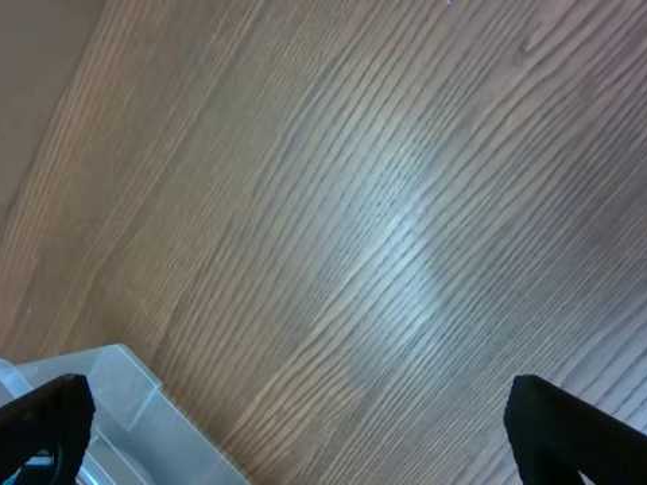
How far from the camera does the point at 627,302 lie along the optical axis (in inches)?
12.28

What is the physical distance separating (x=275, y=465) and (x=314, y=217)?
23.5 centimetres

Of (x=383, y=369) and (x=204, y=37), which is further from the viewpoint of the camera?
(x=204, y=37)

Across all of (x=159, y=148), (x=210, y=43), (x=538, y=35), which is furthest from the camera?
(x=159, y=148)

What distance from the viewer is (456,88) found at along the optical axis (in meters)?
0.34

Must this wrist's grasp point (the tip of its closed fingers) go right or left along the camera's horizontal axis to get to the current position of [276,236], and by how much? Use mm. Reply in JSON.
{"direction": "left", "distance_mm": 35}

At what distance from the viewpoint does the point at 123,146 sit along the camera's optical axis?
17.35 inches

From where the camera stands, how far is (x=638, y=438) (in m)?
0.07

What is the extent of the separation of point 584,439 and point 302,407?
1.141 ft

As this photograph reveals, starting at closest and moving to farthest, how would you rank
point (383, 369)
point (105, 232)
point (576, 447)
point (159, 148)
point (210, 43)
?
point (576, 447) → point (383, 369) → point (210, 43) → point (159, 148) → point (105, 232)

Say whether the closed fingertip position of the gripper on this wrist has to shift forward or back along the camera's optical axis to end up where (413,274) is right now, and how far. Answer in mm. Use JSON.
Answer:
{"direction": "forward", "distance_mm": 262}

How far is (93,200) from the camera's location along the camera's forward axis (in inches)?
18.04

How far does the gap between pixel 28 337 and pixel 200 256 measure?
0.894 ft

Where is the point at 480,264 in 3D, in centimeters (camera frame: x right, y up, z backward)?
(11.8, -1.7, -34.0)

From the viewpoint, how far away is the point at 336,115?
1.207 ft

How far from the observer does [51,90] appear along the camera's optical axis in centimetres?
45.2

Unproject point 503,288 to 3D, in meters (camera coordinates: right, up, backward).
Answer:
(0.134, -0.035, -0.336)

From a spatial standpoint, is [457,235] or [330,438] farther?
[330,438]

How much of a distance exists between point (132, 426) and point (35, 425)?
439mm

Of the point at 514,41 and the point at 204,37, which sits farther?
the point at 204,37

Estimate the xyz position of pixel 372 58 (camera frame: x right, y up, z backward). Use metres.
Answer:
(0.039, 0.149, -0.355)

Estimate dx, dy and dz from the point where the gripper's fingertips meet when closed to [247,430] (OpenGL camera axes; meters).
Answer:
(-0.066, -0.146, -0.320)

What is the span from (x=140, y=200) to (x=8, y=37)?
0.19 meters

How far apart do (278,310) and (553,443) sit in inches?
12.88

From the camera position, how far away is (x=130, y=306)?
451mm

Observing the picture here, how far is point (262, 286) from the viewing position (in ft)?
1.31

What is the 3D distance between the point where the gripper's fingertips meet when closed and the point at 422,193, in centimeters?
27.9
